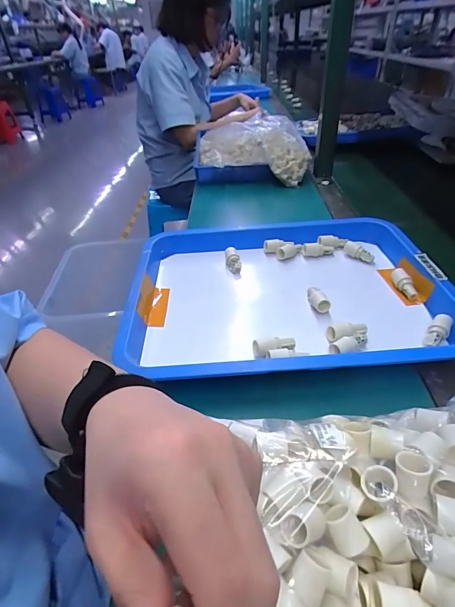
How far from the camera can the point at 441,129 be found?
39.28 inches

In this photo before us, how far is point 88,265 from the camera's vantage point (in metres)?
1.560

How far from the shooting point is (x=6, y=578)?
9.00 inches

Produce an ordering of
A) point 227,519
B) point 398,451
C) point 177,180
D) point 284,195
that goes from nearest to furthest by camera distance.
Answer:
point 227,519
point 398,451
point 284,195
point 177,180

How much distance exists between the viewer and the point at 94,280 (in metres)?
1.567

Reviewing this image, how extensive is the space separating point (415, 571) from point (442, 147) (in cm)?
106.1

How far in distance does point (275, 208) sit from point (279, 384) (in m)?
0.621

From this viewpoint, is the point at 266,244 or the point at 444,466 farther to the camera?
the point at 266,244

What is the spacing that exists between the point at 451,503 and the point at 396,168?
3.367 ft

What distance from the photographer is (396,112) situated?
1262mm

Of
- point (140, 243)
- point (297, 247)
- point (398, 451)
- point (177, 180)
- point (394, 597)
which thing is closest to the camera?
point (394, 597)

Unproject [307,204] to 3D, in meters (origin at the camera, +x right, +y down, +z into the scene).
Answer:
(0.199, -0.247, 0.882)

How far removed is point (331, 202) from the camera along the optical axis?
817 millimetres

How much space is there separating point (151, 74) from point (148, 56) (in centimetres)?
8.8

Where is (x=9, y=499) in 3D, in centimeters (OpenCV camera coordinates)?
(-14.4, 12.9, 23.4)

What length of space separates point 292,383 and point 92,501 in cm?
29.8

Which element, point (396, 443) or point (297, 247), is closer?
point (396, 443)

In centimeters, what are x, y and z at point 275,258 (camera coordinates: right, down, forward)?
(8.3, -7.8, 61.5)

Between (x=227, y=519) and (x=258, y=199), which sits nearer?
(x=227, y=519)

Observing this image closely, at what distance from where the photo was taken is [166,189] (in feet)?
4.886

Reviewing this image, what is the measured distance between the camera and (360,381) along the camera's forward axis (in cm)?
40.7

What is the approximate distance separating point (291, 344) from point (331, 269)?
0.221 meters

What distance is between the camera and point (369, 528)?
0.776ft
